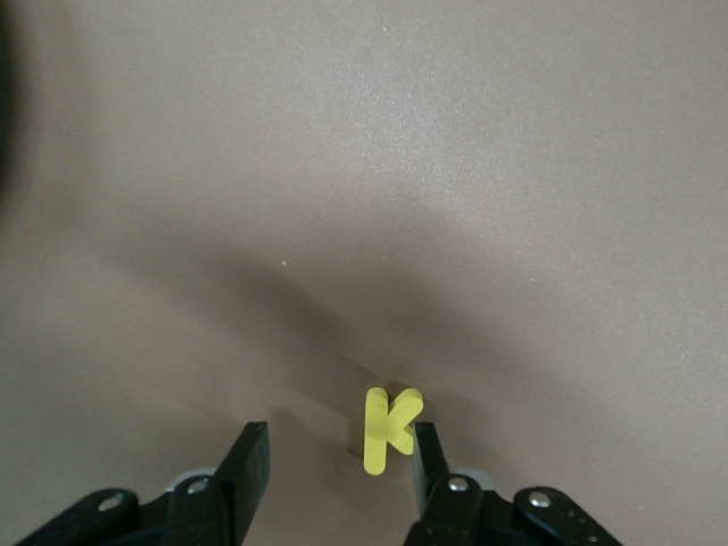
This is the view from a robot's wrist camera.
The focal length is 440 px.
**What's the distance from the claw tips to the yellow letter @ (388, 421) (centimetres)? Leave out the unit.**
2.0

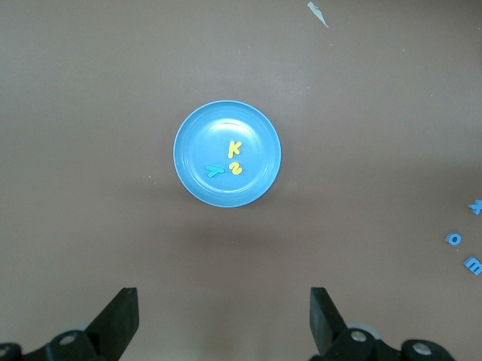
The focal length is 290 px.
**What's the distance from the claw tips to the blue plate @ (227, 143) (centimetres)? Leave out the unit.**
41.3

